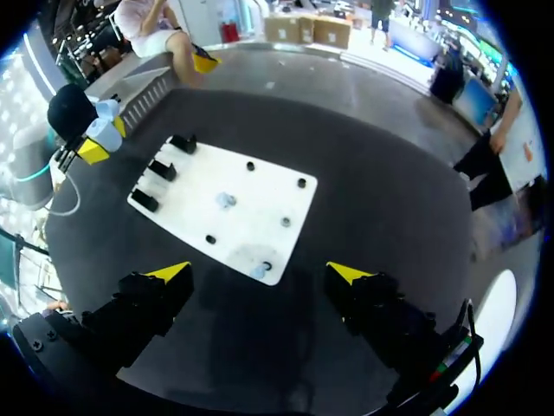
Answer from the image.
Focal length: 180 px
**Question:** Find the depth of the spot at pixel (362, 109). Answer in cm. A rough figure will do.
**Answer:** 37

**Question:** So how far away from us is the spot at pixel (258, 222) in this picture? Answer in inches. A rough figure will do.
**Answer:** 9

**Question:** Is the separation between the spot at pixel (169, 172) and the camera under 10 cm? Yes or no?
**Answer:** no

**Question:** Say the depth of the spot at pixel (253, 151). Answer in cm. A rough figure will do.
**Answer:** 29

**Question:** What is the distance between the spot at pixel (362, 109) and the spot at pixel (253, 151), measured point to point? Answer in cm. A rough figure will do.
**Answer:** 31

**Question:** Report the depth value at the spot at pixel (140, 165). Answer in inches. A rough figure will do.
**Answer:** 12

